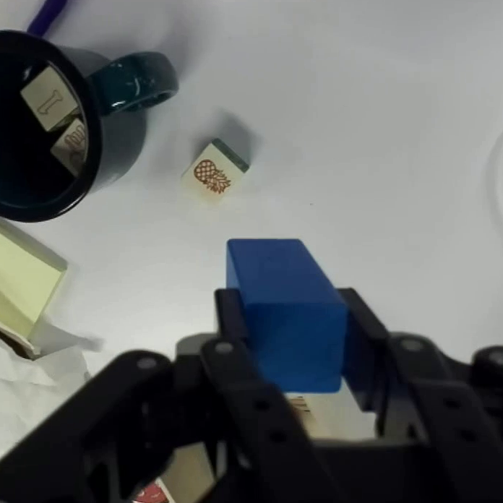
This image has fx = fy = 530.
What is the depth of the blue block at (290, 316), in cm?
14.9
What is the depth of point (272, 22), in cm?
33.7
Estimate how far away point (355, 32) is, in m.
0.327
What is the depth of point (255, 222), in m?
0.381
